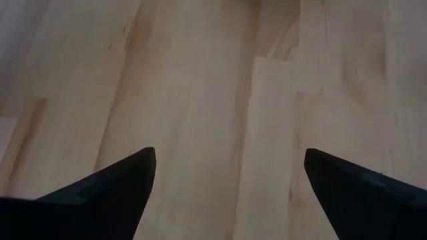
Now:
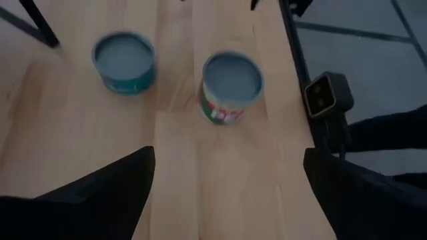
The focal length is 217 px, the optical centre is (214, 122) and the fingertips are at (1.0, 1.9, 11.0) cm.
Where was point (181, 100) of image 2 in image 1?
[283, 49]
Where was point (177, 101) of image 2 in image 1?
[278, 49]
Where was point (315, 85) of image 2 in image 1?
out of view
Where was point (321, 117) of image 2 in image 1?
out of view
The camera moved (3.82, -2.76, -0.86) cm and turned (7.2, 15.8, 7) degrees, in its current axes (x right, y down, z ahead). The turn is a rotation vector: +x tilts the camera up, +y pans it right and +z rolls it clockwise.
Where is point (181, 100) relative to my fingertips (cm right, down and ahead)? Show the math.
Same point in image 1: (283, 49)
Lens distortion: small
Corrected for the turn = (283, 49) rotated by (-7.2, -15.8, -7) degrees = (213, 77)
Shift in x = 213 − 181 = 32 px
Pixels from centre = 213 − 214 = -1 px
Depth = (focal length × move right − pixels from centre × move ahead) / shift = (217 × 3.82 − (-1) × (-0.86)) / 32 = (828.94 − 0.86) / 32 = 828.08 / 32 = 25.9 cm
Right of the camera = (x − centre x) × depth / focal length = (181 − 214) × 25.9 / 217 = -3.9 cm
Down from the camera = (y − centre y) × depth / focal length = (100 − 122) × 25.9 / 217 = -2.6 cm
Offset = (right, down, depth) − fingertips = (-3.9, -2.6, 25.9) − (1.0, 1.9, 11.0) = (-4.9, -4.5, 14.9) cm
Between the fingers? no
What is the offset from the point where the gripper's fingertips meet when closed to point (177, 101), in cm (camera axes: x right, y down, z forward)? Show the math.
Same point in image 1: (278, 49)
Lens distortion: small
Corrected for the turn = (278, 49) rotated by (-7.2, -15.8, -7) degrees = (208, 77)
Shift in x = 208 − 177 = 31 px
Pixels from centre = 208 − 214 = -6 px
Depth = (focal length × move right − pixels from centre × move ahead) / shift = (217 × 3.82 − (-6) × (-0.86)) / 31 = (828.94 − 5.16) / 31 = 823.78 / 31 = 26.6 cm
Right of the camera = (x − centre x) × depth / focal length = (177 − 214) × 26.6 / 217 = -4.5 cm
Down from the camera = (y − centre y) × depth / focal length = (101 − 122) × 26.6 / 217 = -2.6 cm
Offset = (right, down, depth) − fingertips = (-4.5, -2.6, 26.6) − (1.0, 1.9, 11.0) = (-5.5, -4.5, 15.6) cm
Between the fingers? no
